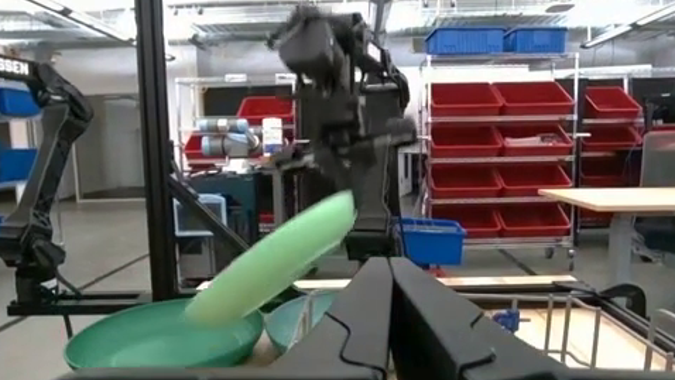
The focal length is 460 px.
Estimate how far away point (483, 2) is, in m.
4.793
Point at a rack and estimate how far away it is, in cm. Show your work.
Position in the image: (479, 187)
Edge pixels: (425, 160), (578, 160)
Apparent size = 578 − 425 = 153 px
Actual size ≈ 129.6 cm
Distance = focal length × actual size ÷ apparent size = 460 × 129.6 ÷ 153 = 389.6 cm
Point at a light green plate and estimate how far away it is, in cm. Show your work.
Position in the image: (143, 338)
Edge pixels: (78, 334), (260, 332)
Apparent size = √((260 − 78)² + (334 − 332)²) = 182 px
Actual size ≈ 23.0 cm
Distance = focal length × actual size ÷ apparent size = 460 × 23.0 ÷ 182 = 58.1 cm
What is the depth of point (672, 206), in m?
2.010
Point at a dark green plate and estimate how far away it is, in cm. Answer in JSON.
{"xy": [281, 321], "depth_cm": 66.9}
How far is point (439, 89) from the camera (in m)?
3.732
